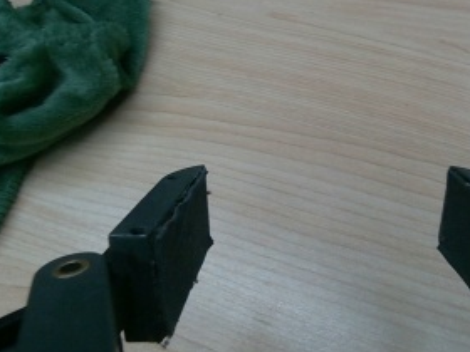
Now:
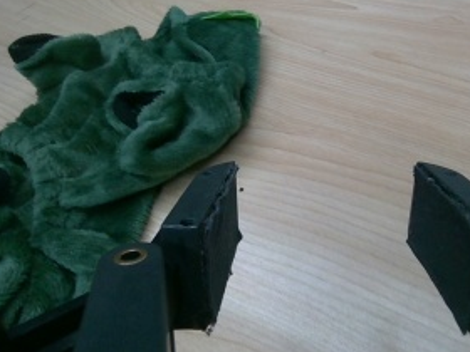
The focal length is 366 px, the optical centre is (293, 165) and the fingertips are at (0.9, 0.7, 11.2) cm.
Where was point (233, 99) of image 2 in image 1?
[107, 58]
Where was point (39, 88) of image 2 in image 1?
out of view
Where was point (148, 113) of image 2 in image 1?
[1, 73]
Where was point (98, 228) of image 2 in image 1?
out of view
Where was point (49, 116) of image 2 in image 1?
out of view
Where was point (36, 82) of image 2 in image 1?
out of view
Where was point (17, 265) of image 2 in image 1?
out of view
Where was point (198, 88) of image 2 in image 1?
[71, 49]
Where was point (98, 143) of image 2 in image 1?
out of view
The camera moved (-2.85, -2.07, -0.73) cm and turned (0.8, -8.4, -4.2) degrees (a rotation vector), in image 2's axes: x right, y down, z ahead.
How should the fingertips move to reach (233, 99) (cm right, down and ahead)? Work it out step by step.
Match in image 1: (107, 58)
Lens distortion: small
With the camera's turn undone = (107, 58) rotated by (-0.8, 8.4, 4.2) degrees = (178, 59)
Shift in x = 178 - 233 = -55 px
Pixels from centre = 178 - 293 = -115 px
Depth = (focal length · move right - pixels from centre · move ahead) / shift = (366 · (-2.85) - (-115) · (-0.73)) / (-55) = (-1043.1 - 83.95) / (-55) = -1127.05 / (-55) = 20.5 cm
Right of the camera = (x - centre x) · depth / focal length = (233 - 293) · 20.5 / 366 = -3.4 cm
Down from the camera = (y - centre y) · depth / focal length = (99 - 165) · 20.5 / 366 = -3.7 cm
From the fingertips = (right, down, depth) - fingertips = (-3.4, -3.7, 20.5) - (0.9, 0.7, 11.2) = (-4.3, -4.4, 9.3) cm
Would the fingertips close on that exact spot? no
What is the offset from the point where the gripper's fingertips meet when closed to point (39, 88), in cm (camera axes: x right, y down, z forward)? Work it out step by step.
Match in image 1: out of view, so can't triangulate
Depth ≈ 24.5 cm
Right of the camera ≈ -17.2 cm
Down from the camera ≈ -5.3 cm
From the fingertips = (right, down, depth) - fingertips = (-17.2, -5.3, 24.5) - (0.9, 0.7, 11.2) = (-18.1, -6.0, 13.3) cm
Would the fingertips close on that exact spot? no
